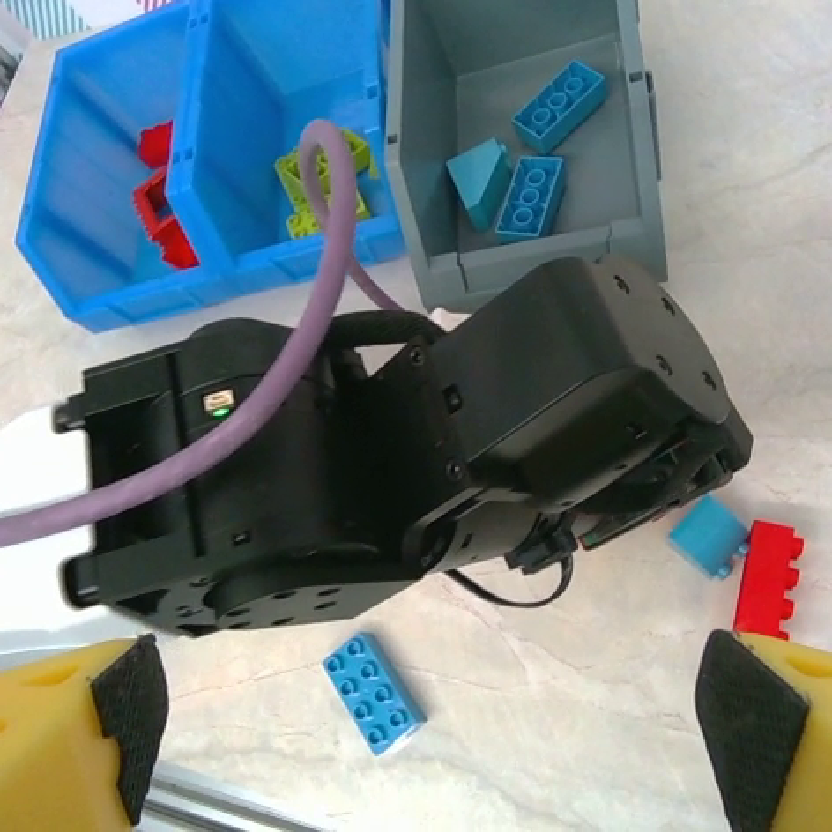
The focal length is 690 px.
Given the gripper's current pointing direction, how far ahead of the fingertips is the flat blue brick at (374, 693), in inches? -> About 8.7 inches, forward only.
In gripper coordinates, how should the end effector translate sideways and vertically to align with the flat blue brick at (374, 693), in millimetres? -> Shift 28 millimetres to the left and 252 millimetres down.
